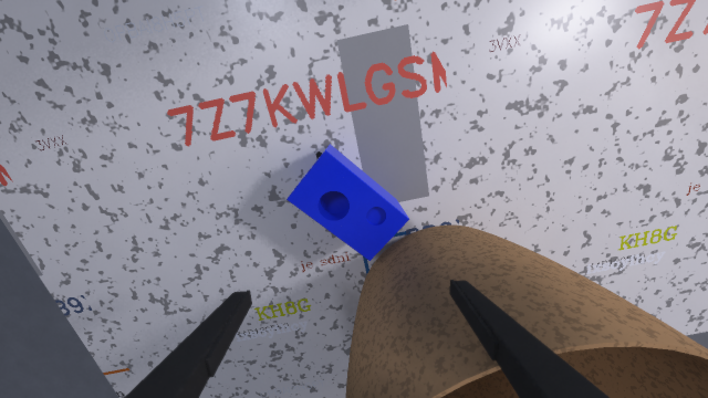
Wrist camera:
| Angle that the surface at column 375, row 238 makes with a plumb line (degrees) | 90° |
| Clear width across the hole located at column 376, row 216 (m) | 0.014 m |
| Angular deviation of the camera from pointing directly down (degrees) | 17° |
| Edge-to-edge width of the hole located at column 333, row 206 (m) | 0.021 m |
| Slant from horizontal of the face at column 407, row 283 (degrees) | 84° |
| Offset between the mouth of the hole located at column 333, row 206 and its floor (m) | 0.015 m |
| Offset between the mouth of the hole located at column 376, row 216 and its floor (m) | 0.003 m |
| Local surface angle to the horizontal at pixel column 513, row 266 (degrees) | 85° |
